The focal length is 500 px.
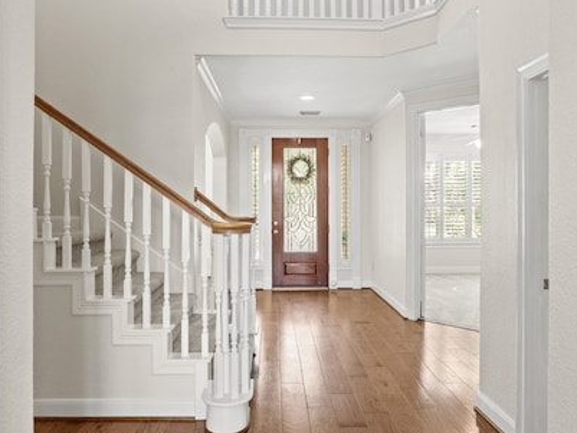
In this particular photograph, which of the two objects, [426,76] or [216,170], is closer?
[426,76]

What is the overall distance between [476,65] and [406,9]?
867 mm

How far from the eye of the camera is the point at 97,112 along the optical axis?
390cm

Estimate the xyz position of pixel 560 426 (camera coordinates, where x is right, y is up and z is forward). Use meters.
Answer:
(0.90, -0.69, 1.63)

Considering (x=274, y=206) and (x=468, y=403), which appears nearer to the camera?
(x=468, y=403)

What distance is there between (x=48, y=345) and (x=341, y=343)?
2502 millimetres

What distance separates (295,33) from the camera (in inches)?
162

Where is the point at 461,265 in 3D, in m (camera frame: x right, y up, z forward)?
(3.22, -0.91, 9.22)

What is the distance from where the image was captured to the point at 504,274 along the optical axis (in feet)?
9.11

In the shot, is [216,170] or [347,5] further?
[216,170]

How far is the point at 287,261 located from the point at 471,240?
3.99m

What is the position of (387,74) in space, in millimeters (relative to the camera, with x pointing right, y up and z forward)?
(940, 1347, 4659)

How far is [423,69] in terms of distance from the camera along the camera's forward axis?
4.54 metres

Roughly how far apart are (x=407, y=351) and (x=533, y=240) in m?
2.01

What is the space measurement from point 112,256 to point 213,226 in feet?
4.07

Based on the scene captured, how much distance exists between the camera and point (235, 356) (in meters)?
2.78

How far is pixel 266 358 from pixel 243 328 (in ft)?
4.54

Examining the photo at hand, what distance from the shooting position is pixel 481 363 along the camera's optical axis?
10.0 ft

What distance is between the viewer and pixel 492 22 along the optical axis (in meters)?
2.87

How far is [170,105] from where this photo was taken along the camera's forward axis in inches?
154

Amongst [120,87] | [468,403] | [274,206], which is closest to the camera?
[468,403]

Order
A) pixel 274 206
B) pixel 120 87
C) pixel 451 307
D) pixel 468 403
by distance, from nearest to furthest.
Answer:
pixel 468 403, pixel 120 87, pixel 451 307, pixel 274 206

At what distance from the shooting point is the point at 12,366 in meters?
1.49
